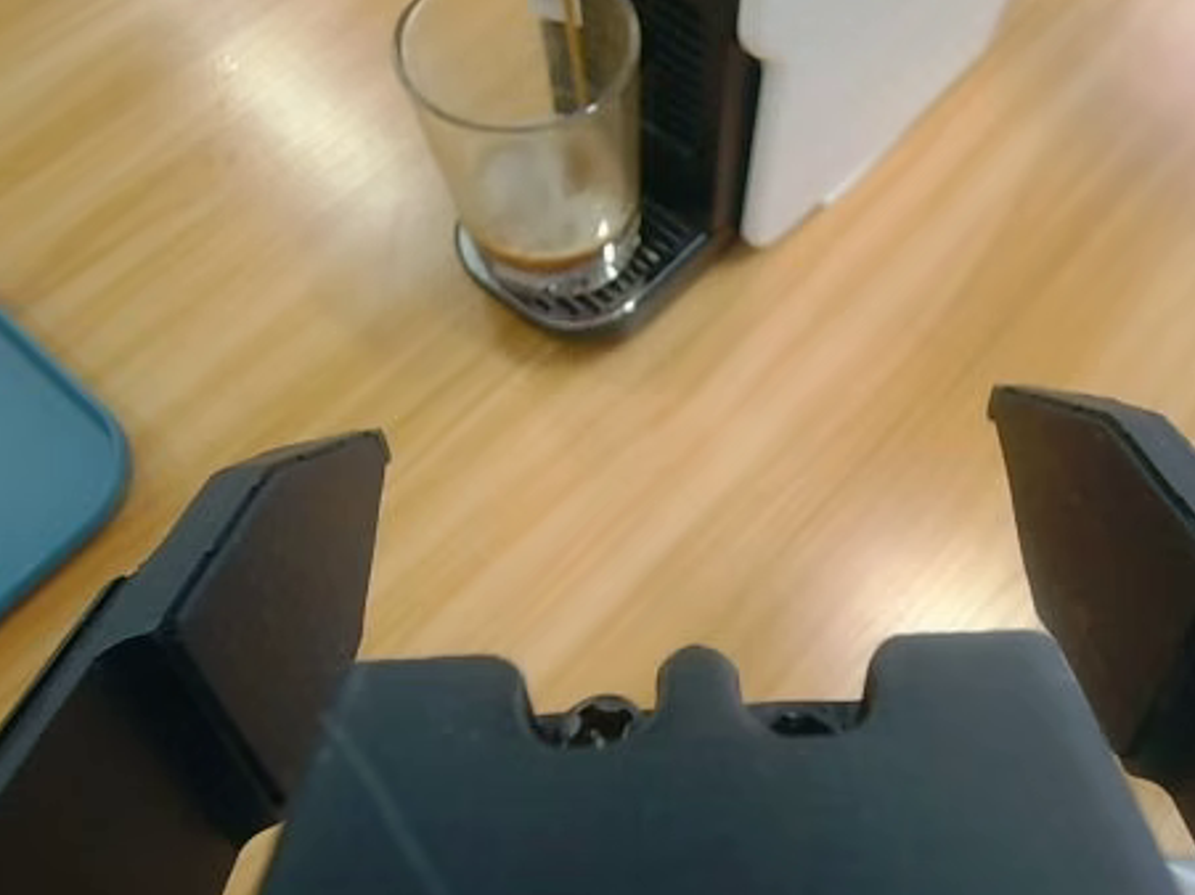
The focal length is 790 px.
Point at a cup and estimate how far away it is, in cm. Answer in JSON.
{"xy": [525, 91], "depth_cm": 28.3}
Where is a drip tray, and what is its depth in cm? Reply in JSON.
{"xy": [666, 252], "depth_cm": 29.8}
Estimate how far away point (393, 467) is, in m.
0.29
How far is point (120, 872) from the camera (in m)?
0.07
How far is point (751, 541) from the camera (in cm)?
28.4
